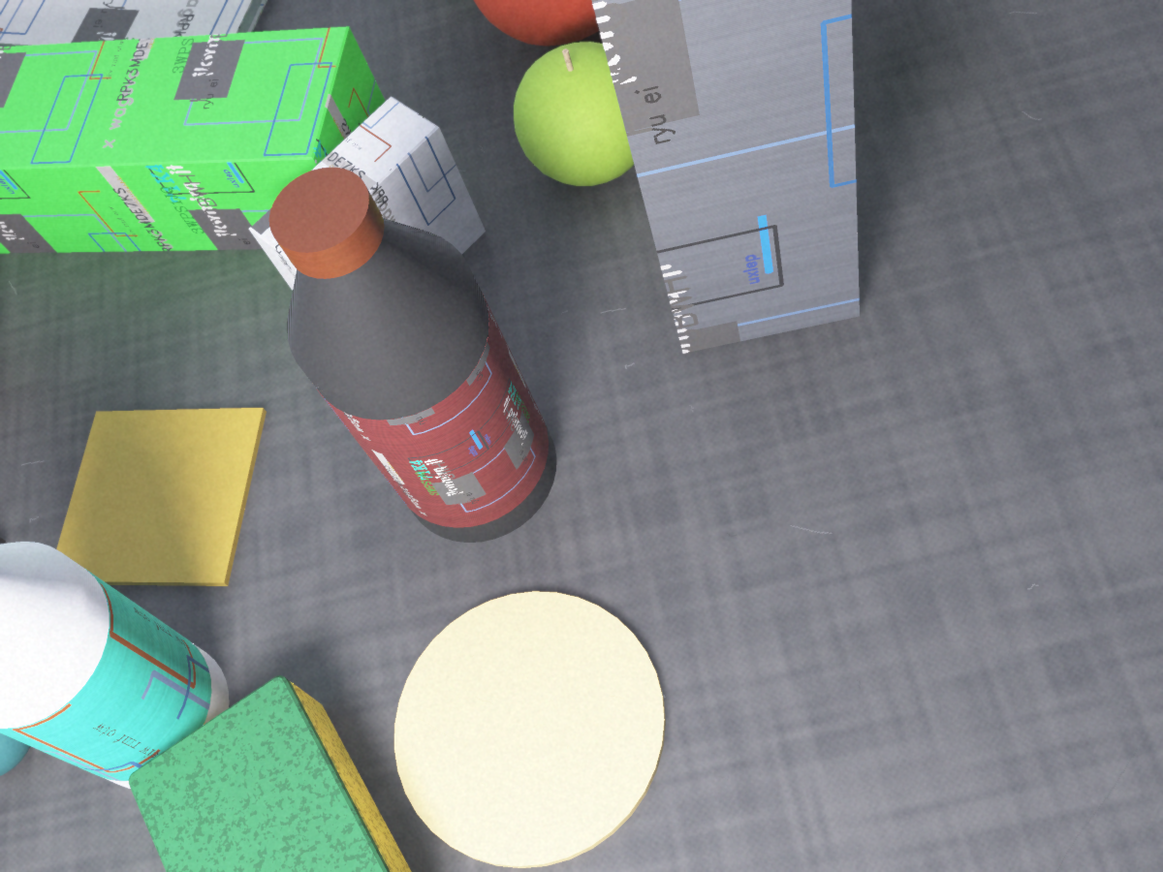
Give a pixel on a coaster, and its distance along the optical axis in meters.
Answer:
[529, 730], 0.459 meters

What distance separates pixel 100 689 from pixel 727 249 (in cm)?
25.8

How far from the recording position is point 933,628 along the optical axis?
17.76 inches

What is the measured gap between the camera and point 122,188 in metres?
0.56

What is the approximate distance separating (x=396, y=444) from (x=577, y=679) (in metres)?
0.11

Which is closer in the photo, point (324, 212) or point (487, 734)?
point (324, 212)

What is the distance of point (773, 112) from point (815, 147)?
0.02 m

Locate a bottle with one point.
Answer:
(411, 359)

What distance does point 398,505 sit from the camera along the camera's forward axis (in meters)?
0.52

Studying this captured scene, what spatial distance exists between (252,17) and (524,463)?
32.7 cm

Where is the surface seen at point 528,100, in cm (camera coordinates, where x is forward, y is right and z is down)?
(53.6, -2.2, -13.9)

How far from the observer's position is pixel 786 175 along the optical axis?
17.03 inches

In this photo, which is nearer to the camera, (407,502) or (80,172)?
(407,502)

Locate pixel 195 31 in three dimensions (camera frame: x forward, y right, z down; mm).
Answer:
(655, -195, -204)

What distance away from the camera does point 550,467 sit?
501mm

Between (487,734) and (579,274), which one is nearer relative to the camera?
(487,734)

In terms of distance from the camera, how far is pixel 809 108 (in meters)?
0.41

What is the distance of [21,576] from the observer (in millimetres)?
391

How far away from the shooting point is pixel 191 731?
46.8 cm
